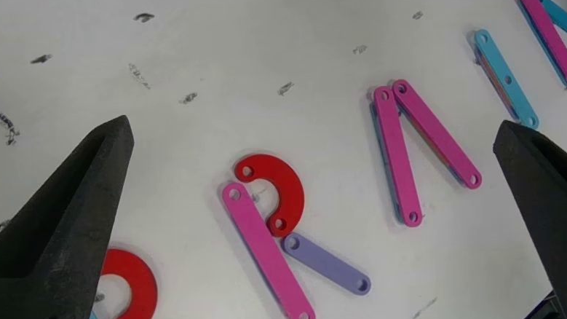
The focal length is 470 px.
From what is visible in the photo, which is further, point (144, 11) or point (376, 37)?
point (376, 37)

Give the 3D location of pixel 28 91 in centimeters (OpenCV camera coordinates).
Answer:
(-18.9, -5.1, 34.3)

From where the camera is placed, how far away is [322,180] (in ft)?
1.35

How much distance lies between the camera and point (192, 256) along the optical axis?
0.36 meters

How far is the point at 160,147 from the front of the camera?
0.37m

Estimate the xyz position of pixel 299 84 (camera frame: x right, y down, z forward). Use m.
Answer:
(0.014, -0.067, 0.420)

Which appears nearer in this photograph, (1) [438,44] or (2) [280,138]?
(2) [280,138]

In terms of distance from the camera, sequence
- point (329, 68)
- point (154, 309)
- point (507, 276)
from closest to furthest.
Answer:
point (154, 309) → point (329, 68) → point (507, 276)

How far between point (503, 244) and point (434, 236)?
82mm

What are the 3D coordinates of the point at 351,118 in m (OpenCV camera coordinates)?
(0.062, -0.038, 0.432)

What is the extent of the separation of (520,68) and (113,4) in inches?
16.65

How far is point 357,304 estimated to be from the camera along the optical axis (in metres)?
0.40

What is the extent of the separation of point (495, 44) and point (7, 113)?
462 millimetres

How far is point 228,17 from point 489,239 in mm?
327

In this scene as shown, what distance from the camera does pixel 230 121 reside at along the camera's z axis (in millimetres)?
392

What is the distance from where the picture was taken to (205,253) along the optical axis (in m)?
0.37

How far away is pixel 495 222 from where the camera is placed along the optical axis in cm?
46.9

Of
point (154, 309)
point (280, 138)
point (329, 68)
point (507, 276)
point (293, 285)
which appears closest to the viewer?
point (154, 309)

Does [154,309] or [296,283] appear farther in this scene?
[296,283]

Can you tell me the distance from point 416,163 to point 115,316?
29.2 centimetres

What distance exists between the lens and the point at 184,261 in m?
0.36

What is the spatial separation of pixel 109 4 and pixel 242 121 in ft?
0.47

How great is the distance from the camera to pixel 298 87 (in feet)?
1.37
